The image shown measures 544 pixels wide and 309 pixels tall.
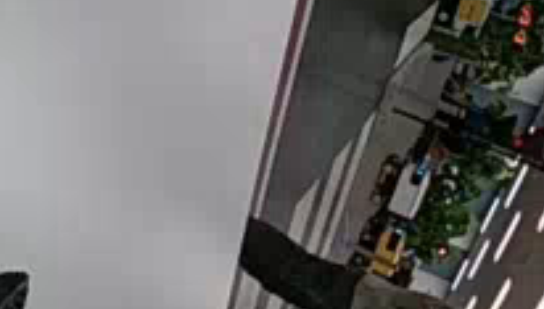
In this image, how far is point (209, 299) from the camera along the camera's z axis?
2.330 ft

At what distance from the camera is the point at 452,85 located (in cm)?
882.9

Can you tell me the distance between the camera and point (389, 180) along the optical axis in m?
8.113

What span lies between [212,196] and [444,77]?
8711 millimetres

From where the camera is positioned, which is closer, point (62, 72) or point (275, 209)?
point (62, 72)

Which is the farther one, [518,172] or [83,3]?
[518,172]

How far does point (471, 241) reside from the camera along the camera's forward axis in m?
9.388

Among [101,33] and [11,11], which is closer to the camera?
[11,11]

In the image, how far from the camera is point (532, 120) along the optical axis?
9.312 metres

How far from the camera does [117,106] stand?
36.2 centimetres

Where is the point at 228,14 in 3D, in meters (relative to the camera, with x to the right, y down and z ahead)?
(-0.035, -0.111, 0.445)

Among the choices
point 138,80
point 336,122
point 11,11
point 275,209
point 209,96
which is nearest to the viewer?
point 11,11

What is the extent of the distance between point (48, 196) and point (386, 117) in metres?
6.887

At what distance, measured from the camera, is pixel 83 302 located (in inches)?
16.84

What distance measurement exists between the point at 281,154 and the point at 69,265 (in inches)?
138.38

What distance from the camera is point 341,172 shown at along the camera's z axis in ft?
19.704

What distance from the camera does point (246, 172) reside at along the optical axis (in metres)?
0.639

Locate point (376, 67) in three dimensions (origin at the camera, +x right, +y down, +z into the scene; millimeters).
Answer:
(1004, -848, 5529)

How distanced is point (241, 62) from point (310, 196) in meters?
4.654

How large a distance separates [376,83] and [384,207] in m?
2.901

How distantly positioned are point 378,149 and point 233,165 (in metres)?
6.936

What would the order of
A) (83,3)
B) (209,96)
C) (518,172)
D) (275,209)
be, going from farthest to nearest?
1. (518,172)
2. (275,209)
3. (209,96)
4. (83,3)

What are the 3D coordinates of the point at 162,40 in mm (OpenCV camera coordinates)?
(-73, -76, 378)
